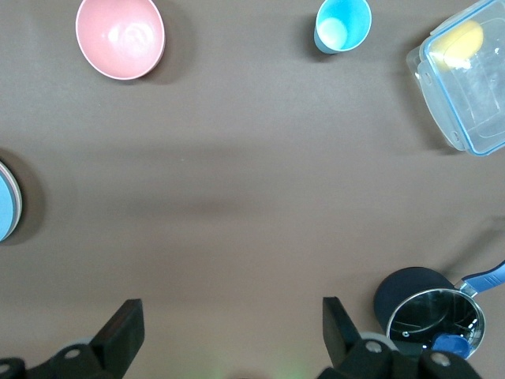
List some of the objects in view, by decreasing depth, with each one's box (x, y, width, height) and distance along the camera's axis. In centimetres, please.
- blue plastic object: [0, 173, 16, 68]; 55.2 cm
- blue plate: [0, 163, 22, 78]; 54.9 cm
- blue plastic object: [432, 333, 39, 25]; 54.2 cm
- pink bowl: [76, 0, 89, 80]; 50.7 cm
- blue cup: [314, 0, 58, 54]; 50.5 cm
- clear plastic food container: [407, 0, 98, 156]; 46.3 cm
- yellow lemon: [430, 21, 54, 49]; 45.5 cm

